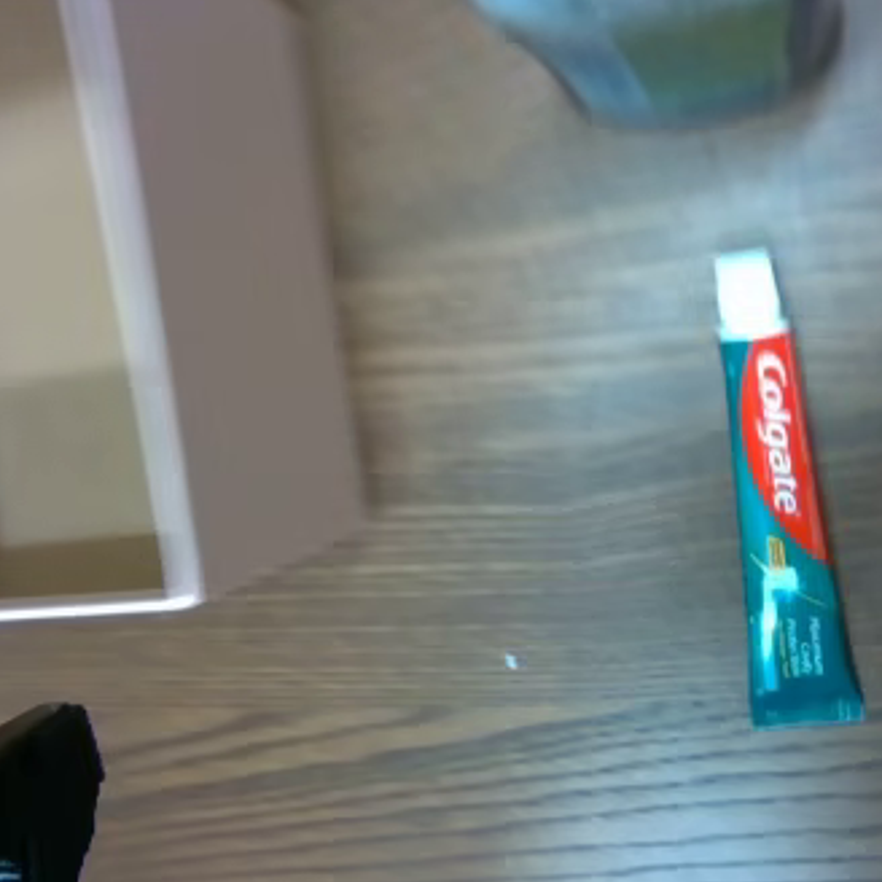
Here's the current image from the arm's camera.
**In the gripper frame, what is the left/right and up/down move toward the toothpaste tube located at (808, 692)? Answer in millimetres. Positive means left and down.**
(-91, 105)

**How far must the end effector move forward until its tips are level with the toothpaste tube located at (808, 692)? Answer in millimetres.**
133

